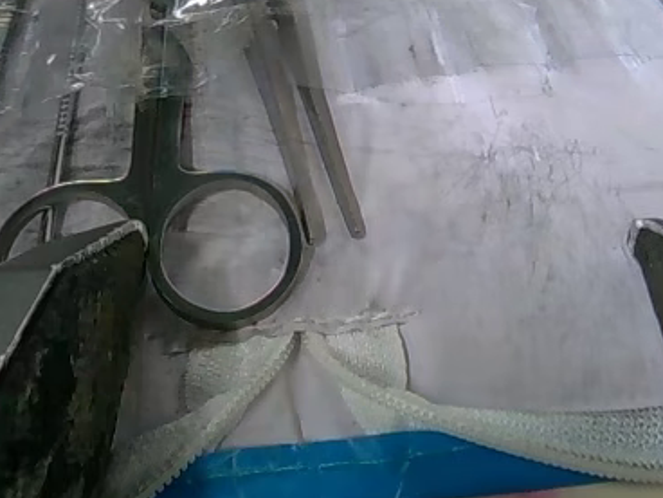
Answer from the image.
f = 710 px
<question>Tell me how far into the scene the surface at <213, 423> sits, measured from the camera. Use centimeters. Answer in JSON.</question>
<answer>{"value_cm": 8.8}</answer>
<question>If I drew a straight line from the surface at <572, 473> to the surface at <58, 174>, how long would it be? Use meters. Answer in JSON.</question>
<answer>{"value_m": 0.086}</answer>
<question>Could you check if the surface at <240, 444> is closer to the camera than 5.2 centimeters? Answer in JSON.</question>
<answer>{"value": false}</answer>
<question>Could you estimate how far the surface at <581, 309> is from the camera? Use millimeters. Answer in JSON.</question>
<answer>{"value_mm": 97}</answer>
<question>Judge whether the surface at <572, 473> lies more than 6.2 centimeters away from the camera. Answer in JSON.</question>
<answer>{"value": true}</answer>
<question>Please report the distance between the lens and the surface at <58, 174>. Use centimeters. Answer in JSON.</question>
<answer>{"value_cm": 11.2}</answer>
